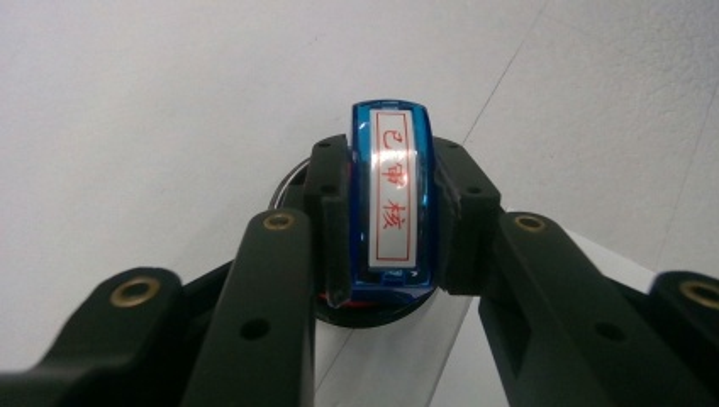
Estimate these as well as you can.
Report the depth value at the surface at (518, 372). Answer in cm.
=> 7.1
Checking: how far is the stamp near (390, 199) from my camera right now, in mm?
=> 97
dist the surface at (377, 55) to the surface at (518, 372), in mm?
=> 150
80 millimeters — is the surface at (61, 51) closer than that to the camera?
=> No.
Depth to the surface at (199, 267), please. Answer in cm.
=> 14.0
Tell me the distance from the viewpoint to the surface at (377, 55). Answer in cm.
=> 17.7
